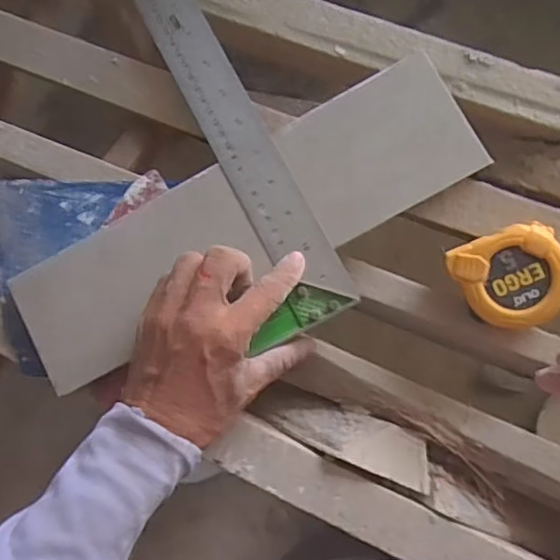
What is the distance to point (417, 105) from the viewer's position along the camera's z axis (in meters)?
0.41

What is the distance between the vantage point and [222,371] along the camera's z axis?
0.36 meters

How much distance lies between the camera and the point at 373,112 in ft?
1.38

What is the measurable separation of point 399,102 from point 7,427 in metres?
1.25

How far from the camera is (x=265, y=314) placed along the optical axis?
37.5 centimetres

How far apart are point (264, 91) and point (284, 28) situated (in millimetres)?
221

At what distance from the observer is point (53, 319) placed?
1.443 feet

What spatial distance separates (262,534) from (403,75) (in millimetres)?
1057

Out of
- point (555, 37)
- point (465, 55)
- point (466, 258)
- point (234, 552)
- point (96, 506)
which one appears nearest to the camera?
point (96, 506)

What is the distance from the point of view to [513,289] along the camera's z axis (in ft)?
1.27

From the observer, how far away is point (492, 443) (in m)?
0.43

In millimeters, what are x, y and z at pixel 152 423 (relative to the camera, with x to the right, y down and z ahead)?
(-75, 84, 355)

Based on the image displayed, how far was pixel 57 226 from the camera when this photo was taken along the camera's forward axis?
0.46m

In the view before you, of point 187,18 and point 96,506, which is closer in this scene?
point 96,506

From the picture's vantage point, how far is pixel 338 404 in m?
0.46

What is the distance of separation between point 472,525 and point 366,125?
0.28m

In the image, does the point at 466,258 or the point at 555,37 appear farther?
the point at 555,37

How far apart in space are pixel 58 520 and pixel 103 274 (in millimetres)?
174

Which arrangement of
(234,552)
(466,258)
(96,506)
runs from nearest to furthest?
(96,506) < (466,258) < (234,552)

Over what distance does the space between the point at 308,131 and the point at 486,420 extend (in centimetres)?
23.7

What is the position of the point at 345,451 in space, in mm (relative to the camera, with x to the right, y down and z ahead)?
(45, 117, 420)

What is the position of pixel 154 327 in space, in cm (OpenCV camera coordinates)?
(-7.8, 2.9, 37.3)

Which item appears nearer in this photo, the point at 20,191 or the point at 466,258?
the point at 466,258
